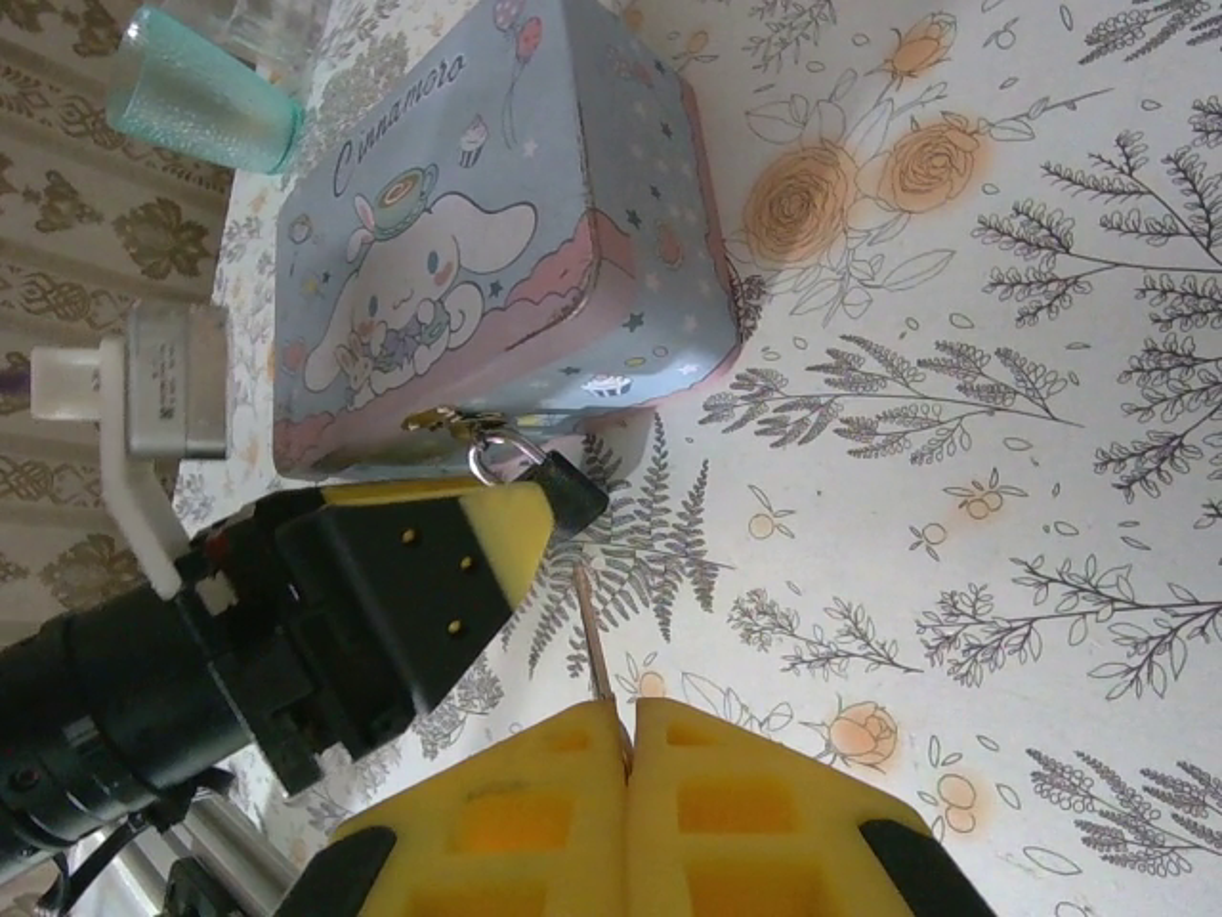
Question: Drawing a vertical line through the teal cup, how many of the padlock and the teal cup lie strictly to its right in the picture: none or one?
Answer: one

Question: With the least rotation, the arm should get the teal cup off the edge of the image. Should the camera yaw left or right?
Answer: right

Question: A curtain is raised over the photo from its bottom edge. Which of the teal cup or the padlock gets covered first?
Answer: the padlock

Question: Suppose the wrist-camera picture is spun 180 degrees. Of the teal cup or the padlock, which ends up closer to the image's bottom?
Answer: the teal cup

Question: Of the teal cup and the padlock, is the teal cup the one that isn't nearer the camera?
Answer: yes

